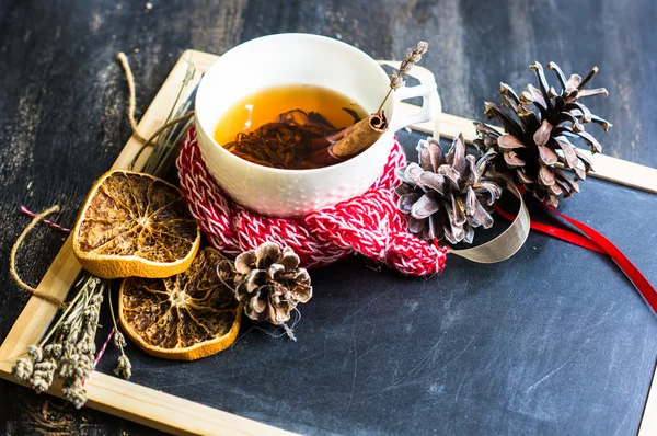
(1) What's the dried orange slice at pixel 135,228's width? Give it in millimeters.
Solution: About 61 millimeters across.
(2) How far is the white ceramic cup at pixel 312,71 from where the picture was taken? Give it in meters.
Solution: Somewhere near 0.586 meters.
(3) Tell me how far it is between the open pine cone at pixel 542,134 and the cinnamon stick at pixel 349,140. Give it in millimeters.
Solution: Just about 102 millimeters.
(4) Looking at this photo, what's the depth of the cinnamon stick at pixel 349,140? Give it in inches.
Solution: Somewhere near 21.3 inches.
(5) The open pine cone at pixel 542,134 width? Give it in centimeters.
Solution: Probably around 6.6 centimeters.
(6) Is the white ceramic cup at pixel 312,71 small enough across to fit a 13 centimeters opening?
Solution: yep
